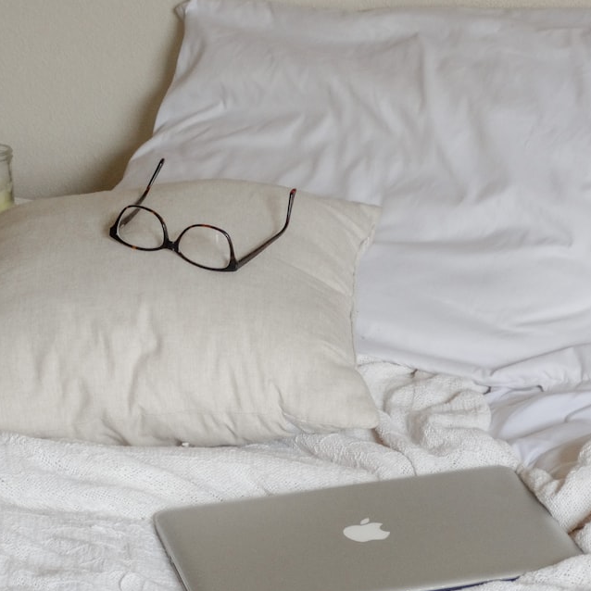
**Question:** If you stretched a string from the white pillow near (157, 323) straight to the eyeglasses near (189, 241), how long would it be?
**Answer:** 0.4 ft

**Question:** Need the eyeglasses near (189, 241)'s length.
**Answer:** 0.5 ft

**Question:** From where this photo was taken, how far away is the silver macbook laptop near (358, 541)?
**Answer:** 4.7 ft

